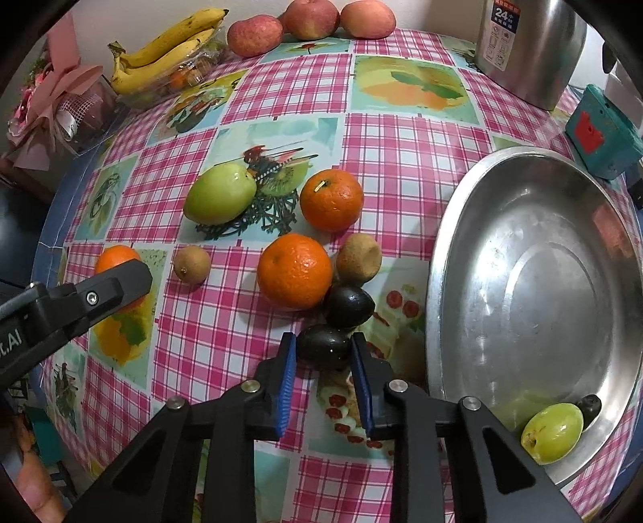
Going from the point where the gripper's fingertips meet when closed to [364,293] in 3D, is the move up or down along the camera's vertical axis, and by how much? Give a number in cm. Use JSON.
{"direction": "up", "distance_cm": 2.8}

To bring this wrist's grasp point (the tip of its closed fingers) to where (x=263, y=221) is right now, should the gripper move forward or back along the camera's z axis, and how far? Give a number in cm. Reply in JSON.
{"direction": "forward", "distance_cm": 3.2}

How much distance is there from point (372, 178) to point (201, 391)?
7.28 inches

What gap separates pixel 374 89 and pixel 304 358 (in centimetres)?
22.7

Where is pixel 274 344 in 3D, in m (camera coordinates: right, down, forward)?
(-0.027, 0.040, 0.140)

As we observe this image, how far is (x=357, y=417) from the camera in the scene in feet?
0.400

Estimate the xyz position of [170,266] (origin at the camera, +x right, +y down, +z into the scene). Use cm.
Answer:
(-11.8, -0.8, 16.8)

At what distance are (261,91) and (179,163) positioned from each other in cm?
11.2

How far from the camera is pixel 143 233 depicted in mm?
183

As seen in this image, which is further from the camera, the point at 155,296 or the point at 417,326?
the point at 155,296

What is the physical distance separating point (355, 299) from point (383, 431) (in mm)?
65

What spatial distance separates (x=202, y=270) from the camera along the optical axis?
0.472 feet

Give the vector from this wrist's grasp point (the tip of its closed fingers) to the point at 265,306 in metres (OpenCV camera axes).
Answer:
(-0.034, -0.018, 0.018)

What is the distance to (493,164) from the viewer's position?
107 millimetres

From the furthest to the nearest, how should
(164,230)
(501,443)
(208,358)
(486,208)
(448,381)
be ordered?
(164,230), (208,358), (486,208), (448,381), (501,443)

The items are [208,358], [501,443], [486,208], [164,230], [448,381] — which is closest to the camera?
[501,443]

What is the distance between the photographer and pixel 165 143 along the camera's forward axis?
211mm

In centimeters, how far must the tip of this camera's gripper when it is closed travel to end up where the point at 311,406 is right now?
3.9

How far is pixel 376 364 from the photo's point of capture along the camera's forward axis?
9.3 centimetres

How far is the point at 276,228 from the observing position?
0.518ft

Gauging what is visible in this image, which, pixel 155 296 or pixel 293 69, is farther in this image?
pixel 293 69

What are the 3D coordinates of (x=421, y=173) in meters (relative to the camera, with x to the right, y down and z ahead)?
(0.069, -0.071, 0.149)

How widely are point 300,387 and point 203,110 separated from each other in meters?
0.291

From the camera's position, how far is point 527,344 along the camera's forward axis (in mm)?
111

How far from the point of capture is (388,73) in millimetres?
179

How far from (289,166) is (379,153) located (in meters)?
0.066

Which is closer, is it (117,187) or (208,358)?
(208,358)
